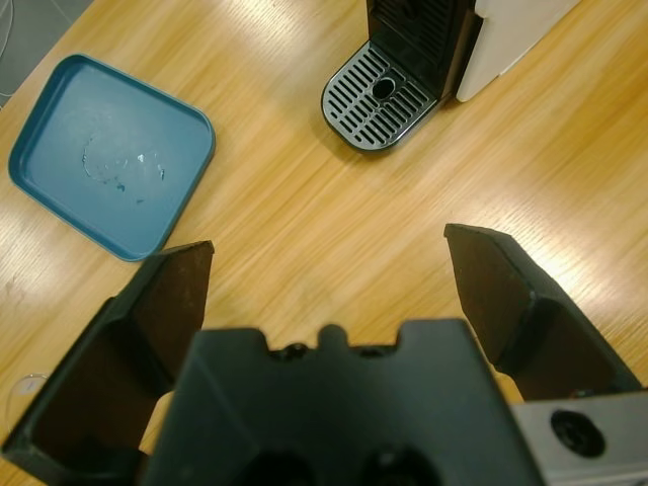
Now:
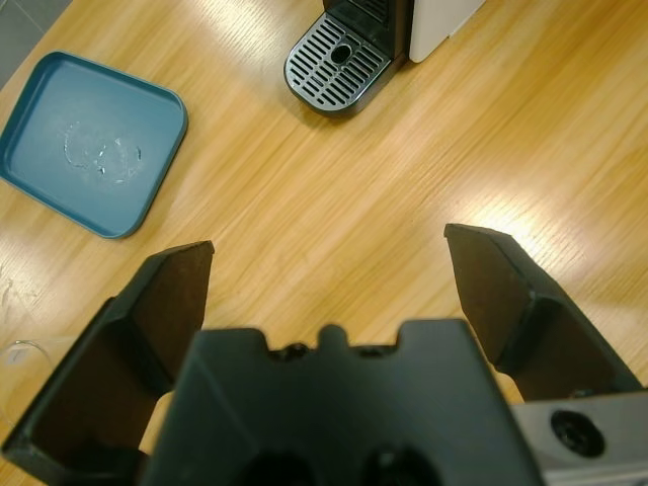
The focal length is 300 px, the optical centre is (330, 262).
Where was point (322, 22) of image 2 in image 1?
[365, 52]
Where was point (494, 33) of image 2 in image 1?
[547, 76]
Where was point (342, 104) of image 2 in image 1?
[381, 144]
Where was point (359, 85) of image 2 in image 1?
[401, 125]
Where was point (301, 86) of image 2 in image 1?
[338, 120]
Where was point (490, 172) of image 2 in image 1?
[532, 226]
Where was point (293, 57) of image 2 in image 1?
[331, 87]
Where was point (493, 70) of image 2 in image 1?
[543, 116]
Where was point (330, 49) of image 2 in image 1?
[372, 82]
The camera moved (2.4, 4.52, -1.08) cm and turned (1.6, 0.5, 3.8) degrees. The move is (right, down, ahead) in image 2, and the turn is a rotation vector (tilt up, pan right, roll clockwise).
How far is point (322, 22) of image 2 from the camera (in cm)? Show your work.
In image 1: (365, 52)
Lens distortion: small
Corrected for the turn = (365, 52) rotated by (-1.6, -0.5, -3.8) degrees = (348, 63)
Parallax in y = 63 − 22 = 41 px
Pixels from centre = 63 − 262 = -199 px
Depth = (focal length × move down − pixels from centre × move ahead) / parallax = (300 × 4.52 − (-199) × (-1.08)) / 41 = (1356 − 214.92) / 41 = 1141.08 / 41 = 27.8 cm
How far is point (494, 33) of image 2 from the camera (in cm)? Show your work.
In image 1: (547, 76)
Lens distortion: small
Corrected for the turn = (547, 76) rotated by (-1.6, -0.5, -3.8) degrees = (527, 75)
Parallax in y = 75 − 33 = 42 px
Pixels from centre = 75 − 262 = -187 px
Depth = (focal length × move down − pixels from centre × move ahead) / parallax = (300 × 4.52 − (-187) × (-1.08)) / 42 = (1356 − 201.96) / 42 = 1154.04 / 42 = 27.5 cm
